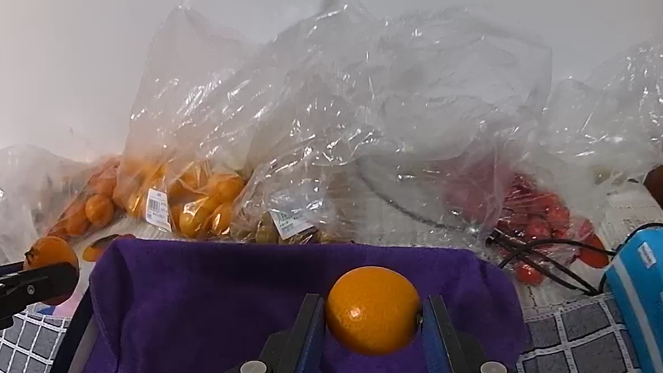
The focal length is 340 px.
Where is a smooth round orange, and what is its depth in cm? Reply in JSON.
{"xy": [371, 305], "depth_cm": 10.9}
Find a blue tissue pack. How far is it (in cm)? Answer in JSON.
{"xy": [656, 285], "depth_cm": 17.3}
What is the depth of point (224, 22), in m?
0.282
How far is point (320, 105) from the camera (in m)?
0.239
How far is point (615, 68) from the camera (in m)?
0.241
